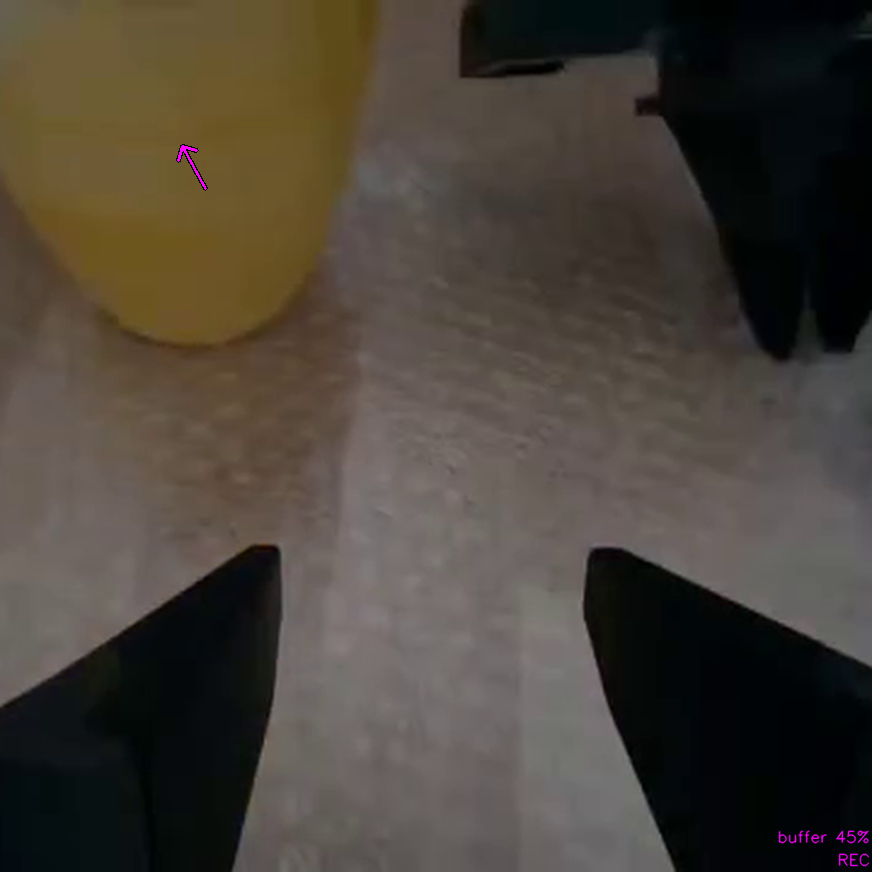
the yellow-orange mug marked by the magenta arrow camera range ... 15cm
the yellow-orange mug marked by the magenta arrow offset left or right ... 4cm to the left
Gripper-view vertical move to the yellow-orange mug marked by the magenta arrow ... up
